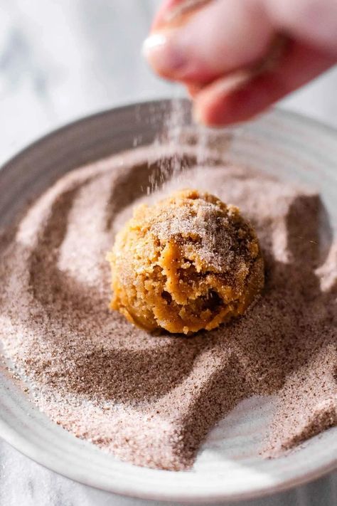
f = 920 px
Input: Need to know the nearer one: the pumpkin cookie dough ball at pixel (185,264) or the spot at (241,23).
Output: The spot at (241,23)
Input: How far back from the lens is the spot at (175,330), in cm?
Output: 24.5 centimetres
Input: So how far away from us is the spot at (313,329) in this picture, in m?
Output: 0.247 metres
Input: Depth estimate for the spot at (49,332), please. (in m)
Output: 0.247 metres
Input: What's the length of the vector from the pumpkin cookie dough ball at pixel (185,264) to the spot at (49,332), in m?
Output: 0.041 metres
